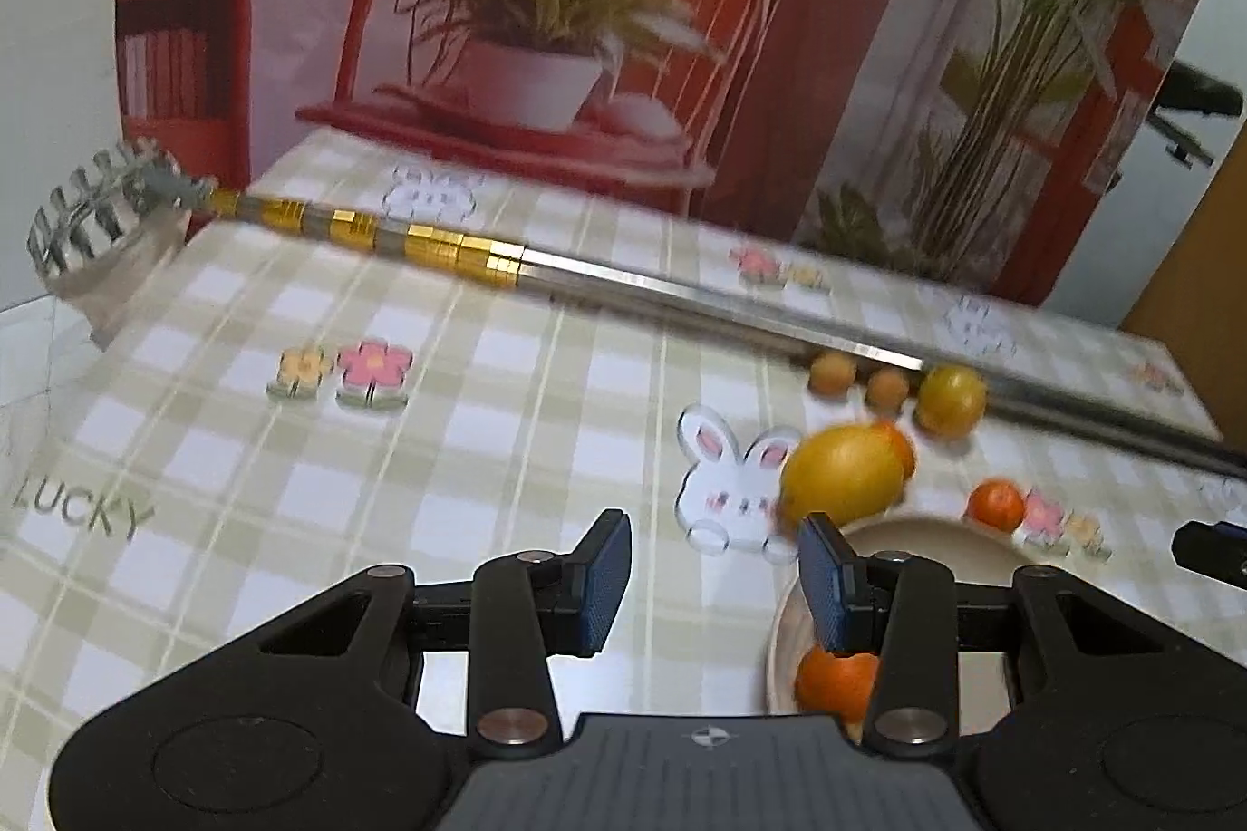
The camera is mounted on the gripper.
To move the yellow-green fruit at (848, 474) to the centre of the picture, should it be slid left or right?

left

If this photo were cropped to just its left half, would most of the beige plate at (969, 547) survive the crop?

no

